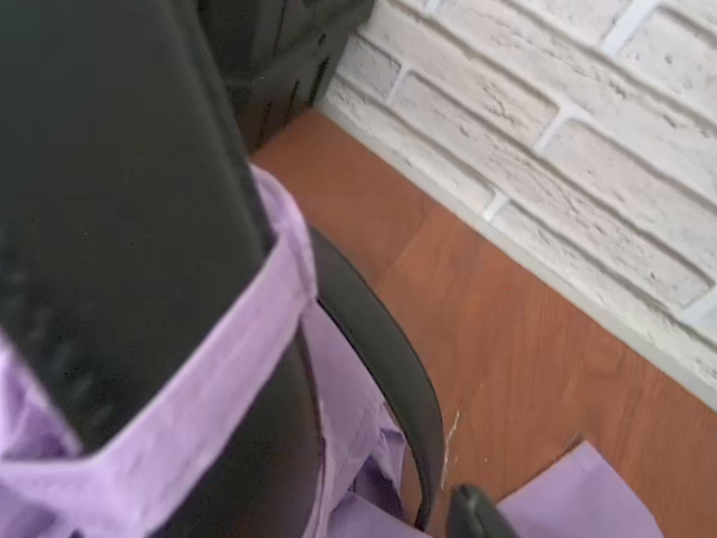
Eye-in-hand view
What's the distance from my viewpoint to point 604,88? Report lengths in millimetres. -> 421 mm
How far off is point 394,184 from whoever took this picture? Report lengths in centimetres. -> 50.4 cm
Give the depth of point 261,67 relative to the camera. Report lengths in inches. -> 14.0 in
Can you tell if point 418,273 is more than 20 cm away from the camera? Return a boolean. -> true
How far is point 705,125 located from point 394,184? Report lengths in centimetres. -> 23.2 cm
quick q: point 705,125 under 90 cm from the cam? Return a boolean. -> true
